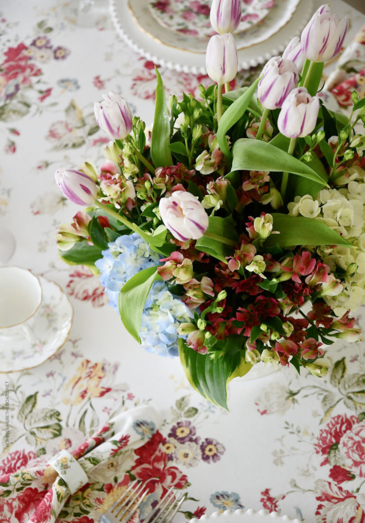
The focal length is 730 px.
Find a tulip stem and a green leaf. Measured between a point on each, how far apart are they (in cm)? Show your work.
Tulip stem: at (287, 173), depth: about 73.8 cm
Green leaf: at (160, 128), depth: about 76.6 cm
Difference in the image plane: about 13.8 cm
Depth difference = 76.6 - 73.8 = 2.8 cm
Distance = sqrt(difference in the image plane^2 + depth difference^2) = sqrt(13.8^2 + 2.8^2) = 14.1 cm
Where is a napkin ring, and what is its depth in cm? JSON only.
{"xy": [69, 470], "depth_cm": 83.1}
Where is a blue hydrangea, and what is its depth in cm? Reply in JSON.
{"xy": [157, 298], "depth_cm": 74.9}
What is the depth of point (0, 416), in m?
0.926
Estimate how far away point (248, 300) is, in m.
0.753
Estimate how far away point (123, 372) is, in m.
0.954
